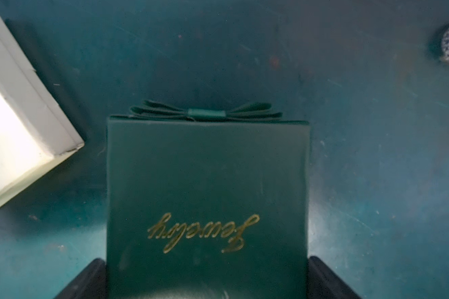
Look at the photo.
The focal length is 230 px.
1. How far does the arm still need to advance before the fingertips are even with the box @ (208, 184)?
0.9 centimetres
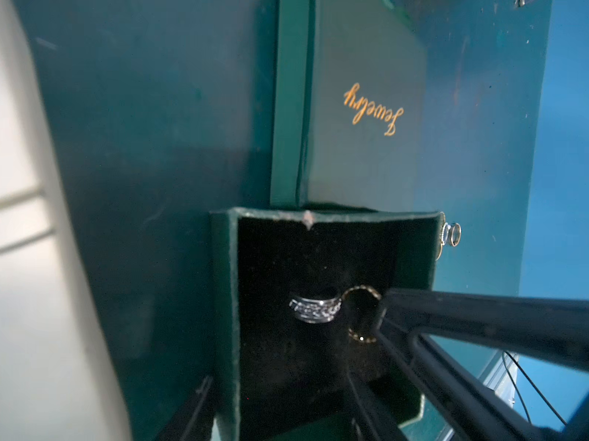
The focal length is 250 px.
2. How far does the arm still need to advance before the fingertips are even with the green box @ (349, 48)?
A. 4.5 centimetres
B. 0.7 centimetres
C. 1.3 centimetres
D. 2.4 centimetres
A.
